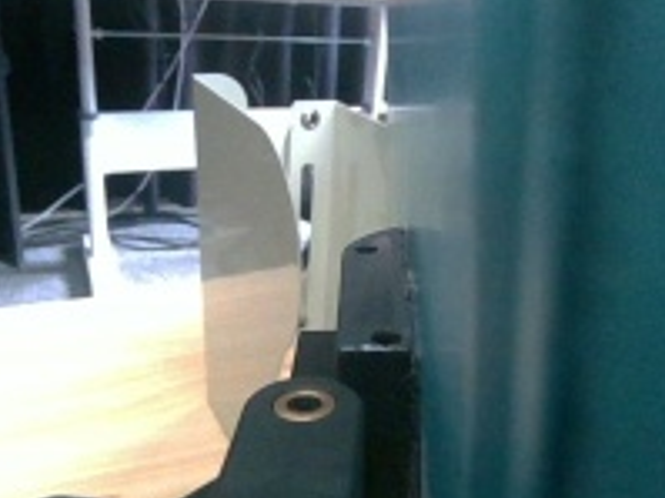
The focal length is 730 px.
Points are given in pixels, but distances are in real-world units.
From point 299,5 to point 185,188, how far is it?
645 millimetres

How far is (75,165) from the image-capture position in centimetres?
195.7

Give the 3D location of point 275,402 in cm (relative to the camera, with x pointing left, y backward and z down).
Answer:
(0.6, -8.1, 1.7)

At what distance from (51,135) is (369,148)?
1746 millimetres

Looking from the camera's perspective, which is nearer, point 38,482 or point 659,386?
point 659,386

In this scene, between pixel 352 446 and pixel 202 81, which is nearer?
pixel 352 446

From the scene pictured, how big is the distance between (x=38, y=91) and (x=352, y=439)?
1.967 metres

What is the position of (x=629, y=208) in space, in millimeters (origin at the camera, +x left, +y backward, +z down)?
(-16, -39, -2)

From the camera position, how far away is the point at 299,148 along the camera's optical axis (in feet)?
1.181

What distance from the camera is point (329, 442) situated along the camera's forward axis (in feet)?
0.240

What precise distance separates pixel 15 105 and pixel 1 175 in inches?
14.24

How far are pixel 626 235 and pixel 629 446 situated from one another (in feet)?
0.044

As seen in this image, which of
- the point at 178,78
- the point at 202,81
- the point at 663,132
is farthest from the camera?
the point at 178,78

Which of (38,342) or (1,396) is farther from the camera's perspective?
(38,342)

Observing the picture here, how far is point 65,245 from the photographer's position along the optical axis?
6.664 ft

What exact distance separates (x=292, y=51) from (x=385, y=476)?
2.083 metres

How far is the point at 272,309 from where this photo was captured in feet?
0.859

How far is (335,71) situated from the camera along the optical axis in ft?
7.089

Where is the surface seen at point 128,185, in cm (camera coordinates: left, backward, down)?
(59.2, -216.7, -18.4)

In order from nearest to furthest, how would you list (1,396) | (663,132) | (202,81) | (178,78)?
(663,132) → (202,81) → (1,396) → (178,78)

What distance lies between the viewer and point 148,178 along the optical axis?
85.80 inches

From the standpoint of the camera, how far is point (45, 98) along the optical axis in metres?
1.864

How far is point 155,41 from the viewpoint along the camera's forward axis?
75.53 inches
